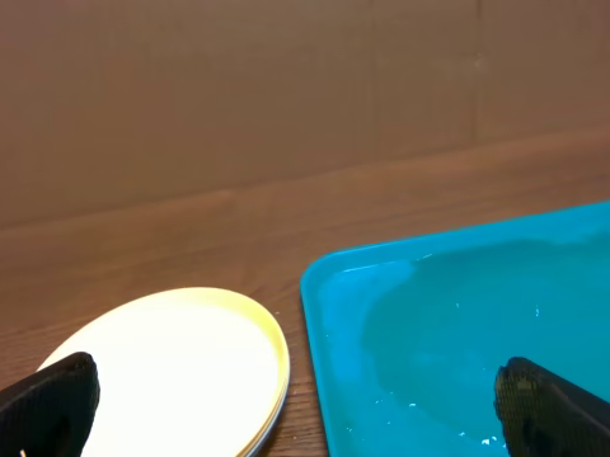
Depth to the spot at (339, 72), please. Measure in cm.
56.5
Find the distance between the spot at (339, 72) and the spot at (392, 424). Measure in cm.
45.6
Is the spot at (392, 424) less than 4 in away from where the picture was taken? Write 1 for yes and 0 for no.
0
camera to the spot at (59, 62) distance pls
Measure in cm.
52.3
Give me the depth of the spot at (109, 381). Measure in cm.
31.3
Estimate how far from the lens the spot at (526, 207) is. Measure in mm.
455
